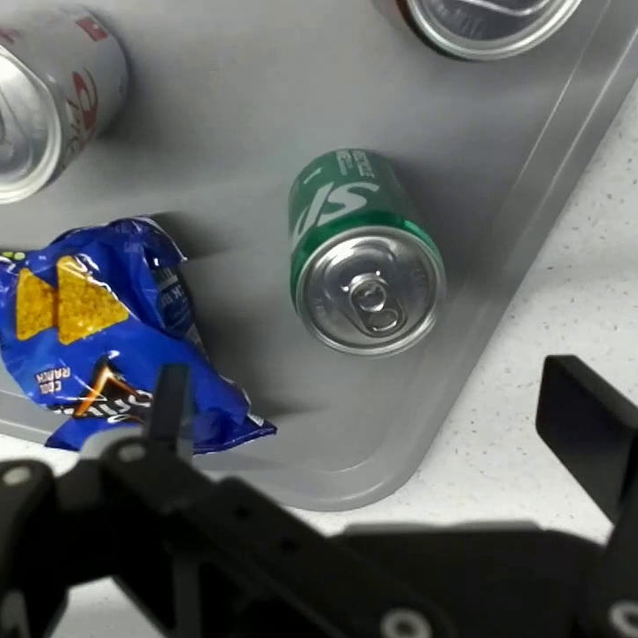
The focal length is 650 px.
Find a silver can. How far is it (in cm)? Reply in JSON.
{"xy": [11, 91], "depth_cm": 20.6}
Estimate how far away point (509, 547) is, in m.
0.090
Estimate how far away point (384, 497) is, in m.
0.402
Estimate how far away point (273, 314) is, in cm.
36.0
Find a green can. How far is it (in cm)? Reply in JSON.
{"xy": [366, 260], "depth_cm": 22.4}
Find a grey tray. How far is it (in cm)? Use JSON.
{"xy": [276, 81], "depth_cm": 30.0}
